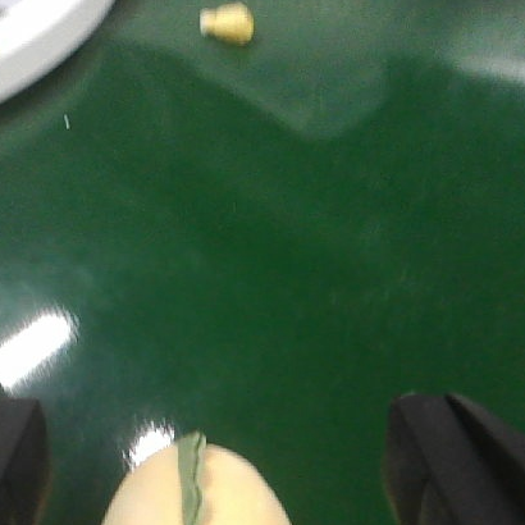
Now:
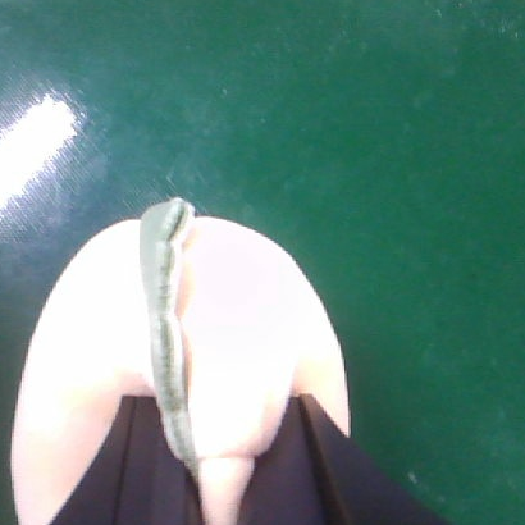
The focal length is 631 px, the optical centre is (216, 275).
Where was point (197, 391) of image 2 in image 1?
out of view
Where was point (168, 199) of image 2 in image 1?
[182, 435]
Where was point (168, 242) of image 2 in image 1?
[192, 466]
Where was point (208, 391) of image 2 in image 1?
out of view
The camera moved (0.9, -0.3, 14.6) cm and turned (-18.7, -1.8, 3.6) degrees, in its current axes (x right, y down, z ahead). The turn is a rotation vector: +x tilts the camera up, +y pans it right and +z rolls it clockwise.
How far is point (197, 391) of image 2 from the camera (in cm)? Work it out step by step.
Match in image 1: out of view, so can't triangulate
Depth by eye ≈ 10.1 cm
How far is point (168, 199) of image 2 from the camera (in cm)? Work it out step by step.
Match in image 1: (182, 435)
Lens distortion: small
Corrected for the turn = (182, 435) rotated by (18.7, 1.8, -3.6) degrees = (206, 227)
Disparity in x = 206 − 168 = 38 px
Pixels from centre = 206 − 216 = -10 px
Depth = (focal length × move right − pixels from centre × move ahead) ÷ disparity = (631 × 0.9 − (-10) × 14.6) ÷ 38 = (567.9 − (-146)) ÷ 38 = 713.9 ÷ 38 = 18.8 cm
